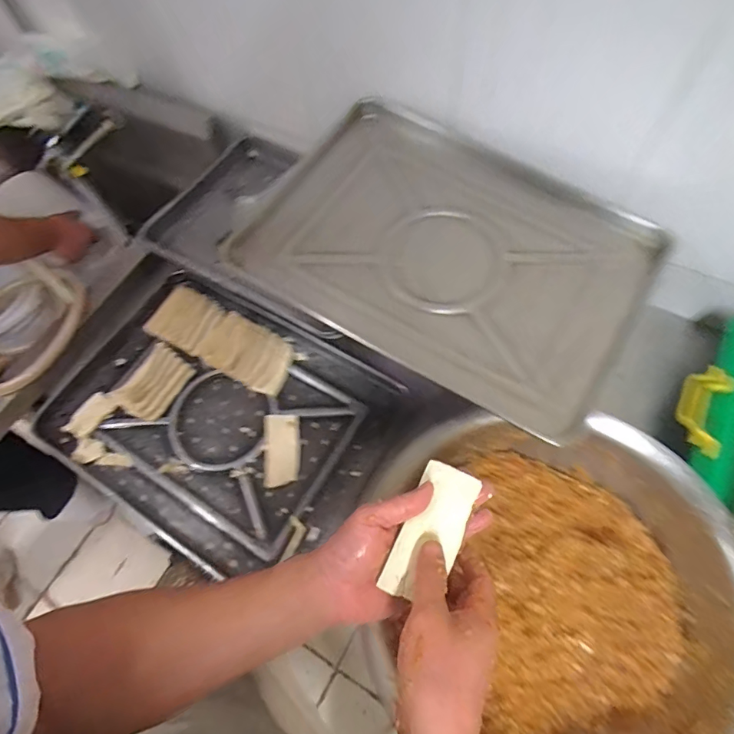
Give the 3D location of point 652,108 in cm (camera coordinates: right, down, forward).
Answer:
(39.3, -35.5, 61.7)

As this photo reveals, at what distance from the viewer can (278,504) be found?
73.9cm

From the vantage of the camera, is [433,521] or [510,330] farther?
[510,330]

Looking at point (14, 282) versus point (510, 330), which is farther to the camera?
point (14, 282)

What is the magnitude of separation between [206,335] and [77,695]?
0.620 metres

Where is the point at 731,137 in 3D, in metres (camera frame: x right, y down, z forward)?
(0.492, -0.310, 0.605)

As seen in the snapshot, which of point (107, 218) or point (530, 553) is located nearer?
point (530, 553)

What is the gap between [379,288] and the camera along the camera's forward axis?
692 mm

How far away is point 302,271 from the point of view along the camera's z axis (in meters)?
0.712

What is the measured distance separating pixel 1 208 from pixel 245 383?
29.63 inches

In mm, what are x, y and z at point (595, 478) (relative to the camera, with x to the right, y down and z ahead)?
(344, 168, 675)

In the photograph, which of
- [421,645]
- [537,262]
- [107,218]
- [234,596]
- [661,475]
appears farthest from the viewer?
[107,218]

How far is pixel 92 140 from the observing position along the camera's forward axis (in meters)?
1.011

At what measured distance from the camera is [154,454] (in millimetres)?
801

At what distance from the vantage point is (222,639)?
14.75 inches

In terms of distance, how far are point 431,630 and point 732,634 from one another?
43.8 cm

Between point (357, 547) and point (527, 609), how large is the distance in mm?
323

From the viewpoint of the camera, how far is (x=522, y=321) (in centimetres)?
65.6

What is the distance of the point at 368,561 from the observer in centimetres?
40.6

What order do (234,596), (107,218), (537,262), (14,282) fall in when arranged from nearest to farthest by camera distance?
(234,596)
(537,262)
(14,282)
(107,218)

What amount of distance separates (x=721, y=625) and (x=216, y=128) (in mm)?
1212

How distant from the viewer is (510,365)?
2.024ft

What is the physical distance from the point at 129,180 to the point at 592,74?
1.138 m
